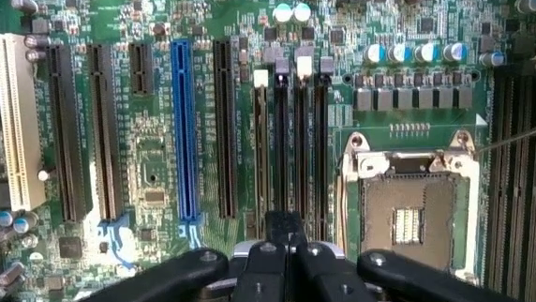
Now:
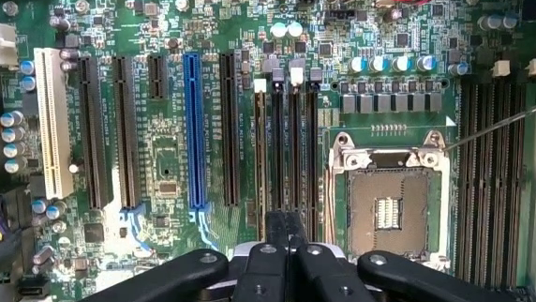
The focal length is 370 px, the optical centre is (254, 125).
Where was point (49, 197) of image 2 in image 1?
[14, 208]
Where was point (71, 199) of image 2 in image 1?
[44, 209]
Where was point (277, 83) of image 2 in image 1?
[281, 75]
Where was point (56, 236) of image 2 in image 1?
[27, 252]
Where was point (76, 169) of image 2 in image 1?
[46, 176]
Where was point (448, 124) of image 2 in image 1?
[478, 123]
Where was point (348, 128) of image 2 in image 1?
[362, 128]
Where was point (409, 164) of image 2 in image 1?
[432, 169]
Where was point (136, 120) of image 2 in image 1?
[117, 118]
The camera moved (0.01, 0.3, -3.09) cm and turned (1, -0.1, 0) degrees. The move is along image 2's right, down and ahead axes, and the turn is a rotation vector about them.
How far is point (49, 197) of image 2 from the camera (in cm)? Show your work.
In image 1: (14, 208)
Lens distortion: small
Without the rotation = (14, 208) rotated by (-1, 0.1, 0) degrees = (14, 215)
Parallax in x = 14 - 49 = -35 px
Pixels from centre = 14 - 254 = -240 px
Depth = (focal length * move right - pixels from centre * move ahead) / parallax = (370 * 0.01 - (-240) * (-3.09)) / (-35) = (3.7 - 741.6) / (-35) = -737.9 / (-35) = 21.1 cm
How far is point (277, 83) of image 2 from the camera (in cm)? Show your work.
In image 1: (281, 75)
Lens distortion: small
Without the rotation = (281, 75) rotated by (-1, 0.1, 0) degrees = (282, 82)
Parallax in x = 282 - 277 = 5 px, too small to triangulate
Estimated depth ~ 20.6 cm
